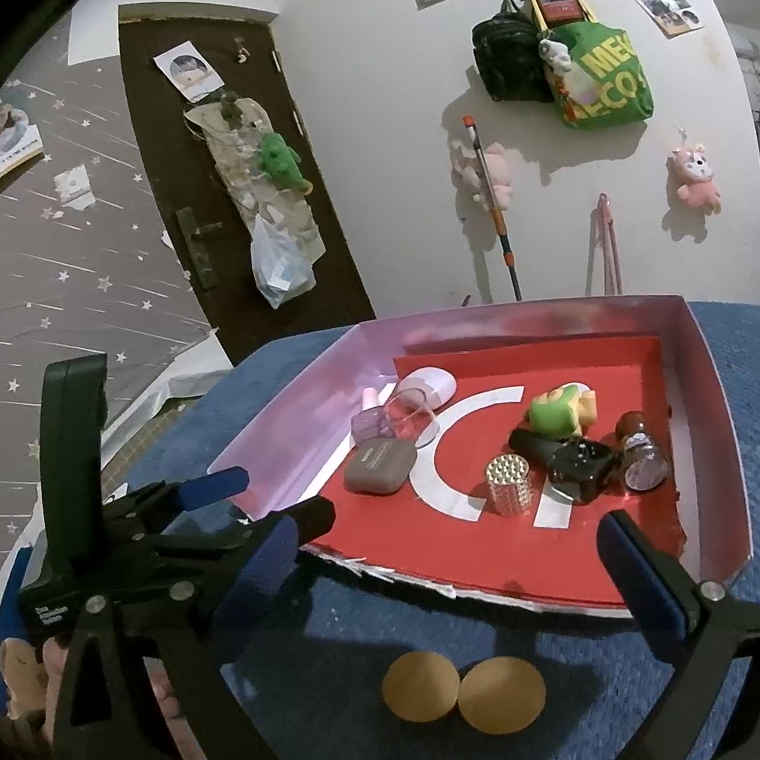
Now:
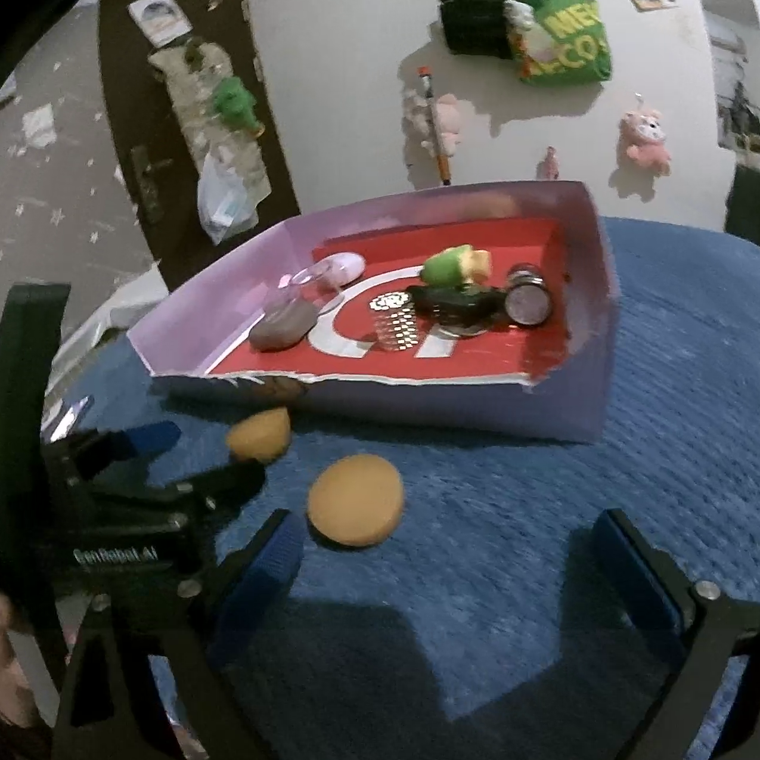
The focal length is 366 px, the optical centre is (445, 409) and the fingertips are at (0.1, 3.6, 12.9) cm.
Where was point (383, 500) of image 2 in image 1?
[526, 704]
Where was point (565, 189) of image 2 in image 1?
[662, 304]
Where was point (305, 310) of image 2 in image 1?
[405, 453]
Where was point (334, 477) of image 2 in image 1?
[478, 684]
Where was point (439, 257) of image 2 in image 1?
[546, 403]
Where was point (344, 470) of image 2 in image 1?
[490, 675]
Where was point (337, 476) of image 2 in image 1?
[484, 682]
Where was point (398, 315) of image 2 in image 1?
[516, 487]
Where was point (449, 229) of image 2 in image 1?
[541, 346]
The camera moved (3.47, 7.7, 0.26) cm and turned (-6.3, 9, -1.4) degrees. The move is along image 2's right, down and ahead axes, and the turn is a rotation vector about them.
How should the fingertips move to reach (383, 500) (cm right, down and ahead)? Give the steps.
In image 1: (526, 704)
Lens distortion: too large to triangulate
Depth ≈ 12.6 cm
Right of the camera ≈ -2.2 cm
Down from the camera ≈ 3.3 cm
Offset = (right, down, depth) - fingertips = (-2.2, 3.3, 12.6) - (0.1, 3.6, 12.9) = (-2.3, -0.3, -0.3) cm
Would closing now pinch that exact spot? maybe
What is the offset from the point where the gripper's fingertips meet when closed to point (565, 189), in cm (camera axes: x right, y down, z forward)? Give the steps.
In image 1: (662, 304)
Lens distortion: too large to triangulate
Depth ≈ 25.2 cm
Right of the camera ≈ 9.9 cm
Down from the camera ≈ -18.2 cm
Offset = (right, down, depth) - fingertips = (9.9, -18.2, 25.2) - (0.1, 3.6, 12.9) = (9.8, -21.8, 12.3) cm
Would closing now pinch that exact spot? no
